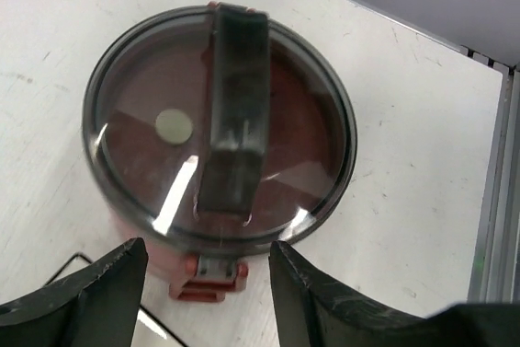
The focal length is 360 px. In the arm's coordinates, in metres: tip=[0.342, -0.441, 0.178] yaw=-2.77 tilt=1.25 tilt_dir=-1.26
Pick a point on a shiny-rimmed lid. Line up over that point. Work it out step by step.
Shiny-rimmed lid: pixel (147, 108)
Spot straight below the gripper: (202, 255)
Gap right in the image ≈ -0.029 m
Gap up in the image ≈ 0.074 m
Image right, in the arm's axes = (cos(yaw), sin(yaw)) = (cos(-2.77), sin(-2.77)) = (-0.932, -0.363)
Image up, in the arm's axes = (-sin(yaw), cos(yaw)) = (0.363, -0.932)
Move = gap right × image right + gap up × image up = -0.029 × (-0.932, -0.363) + 0.074 × (0.363, -0.932) = (0.054, -0.058) m
Goal = tip + move = (0.342, -0.441) + (0.054, -0.058) = (0.396, -0.499) m
Distance to move = √(0.054² + (-0.058)²) = 0.079 m
Lined up before the move (within 0.02 m)? 0.079 ≥ 0.02, so no
